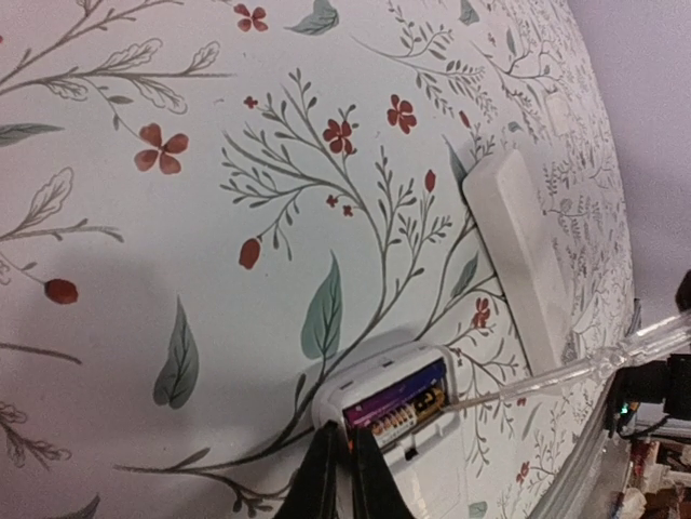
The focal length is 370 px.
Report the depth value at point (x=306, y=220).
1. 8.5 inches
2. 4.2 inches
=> 2.
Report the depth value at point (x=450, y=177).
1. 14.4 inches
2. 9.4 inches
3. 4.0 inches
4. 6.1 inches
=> 4.
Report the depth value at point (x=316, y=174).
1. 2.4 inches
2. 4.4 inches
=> 2.
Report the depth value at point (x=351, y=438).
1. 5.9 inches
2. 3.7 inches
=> 2.
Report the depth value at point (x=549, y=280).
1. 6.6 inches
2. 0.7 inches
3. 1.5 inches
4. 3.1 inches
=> 1.
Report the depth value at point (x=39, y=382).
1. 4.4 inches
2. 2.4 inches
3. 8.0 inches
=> 2.
